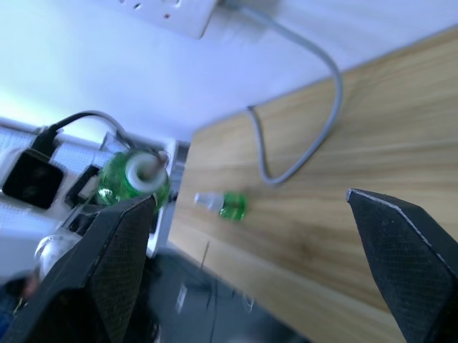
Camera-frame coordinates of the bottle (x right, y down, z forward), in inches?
(0.1, 2.0, 17.5)
